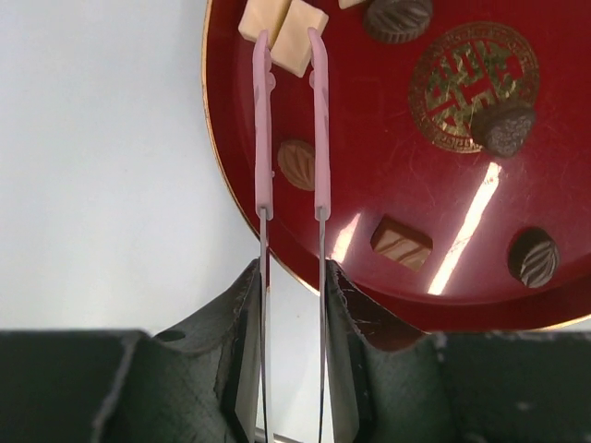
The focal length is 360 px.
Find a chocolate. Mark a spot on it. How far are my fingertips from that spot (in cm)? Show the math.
Where the fingertips would meet: pixel (294, 267), depth ≈ 14.9 cm
Chocolate: pixel (399, 242), depth ≈ 22.2 cm
Ahead = object depth − fingertip depth = 22.2 − 14.9 = 7.3 cm
Right of the fingertips ≈ 6.4 cm
Down from the fingertips ≈ -0.7 cm
Straight-line distance = √(ahead² + right² + down²) = √(7.3² + 6.4² + (-0.7)²) = 9.7 cm
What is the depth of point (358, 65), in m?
0.21
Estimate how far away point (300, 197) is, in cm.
23.6
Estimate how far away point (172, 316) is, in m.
0.29
